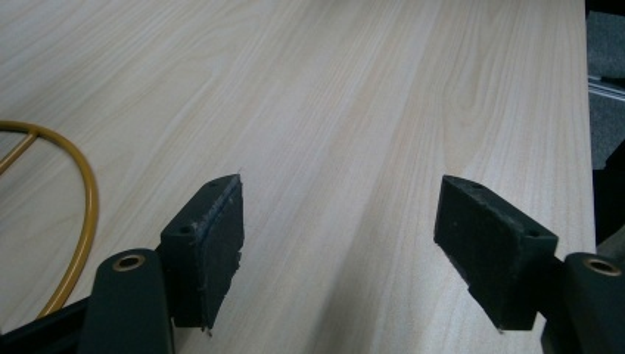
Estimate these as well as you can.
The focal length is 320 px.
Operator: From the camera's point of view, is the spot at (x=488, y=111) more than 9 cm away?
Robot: yes
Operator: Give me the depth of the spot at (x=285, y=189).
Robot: 0.167 m
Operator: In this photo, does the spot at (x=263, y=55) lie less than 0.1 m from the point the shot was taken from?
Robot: no
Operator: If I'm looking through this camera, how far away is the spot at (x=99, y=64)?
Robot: 0.217 m
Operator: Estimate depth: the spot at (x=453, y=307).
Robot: 0.137 m
